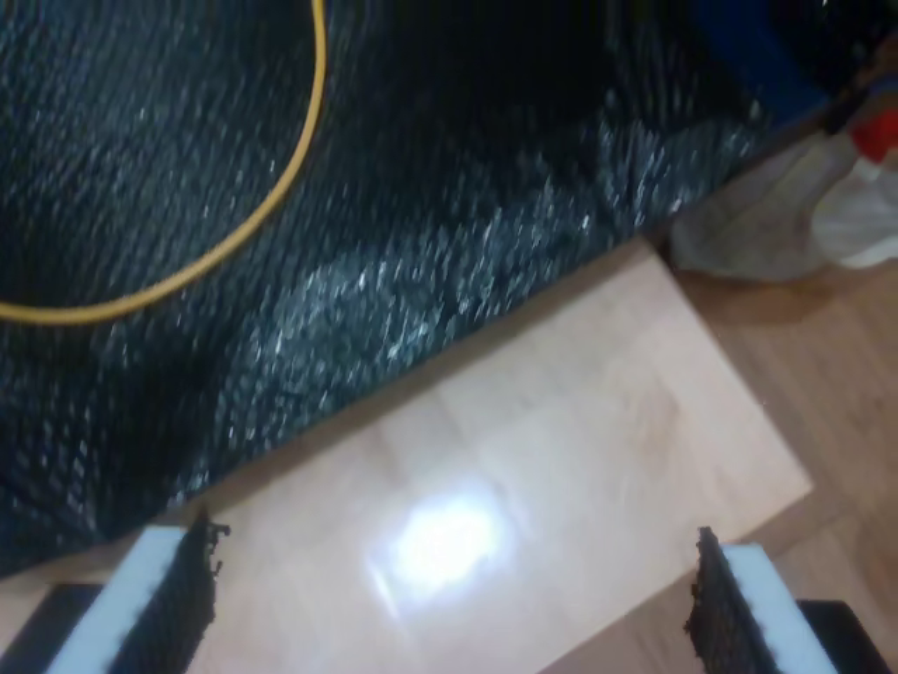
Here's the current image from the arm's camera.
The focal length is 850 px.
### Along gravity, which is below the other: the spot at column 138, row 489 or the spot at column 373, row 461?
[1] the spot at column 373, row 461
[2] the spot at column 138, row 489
1

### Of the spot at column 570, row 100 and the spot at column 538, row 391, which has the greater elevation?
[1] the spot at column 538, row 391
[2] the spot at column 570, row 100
2

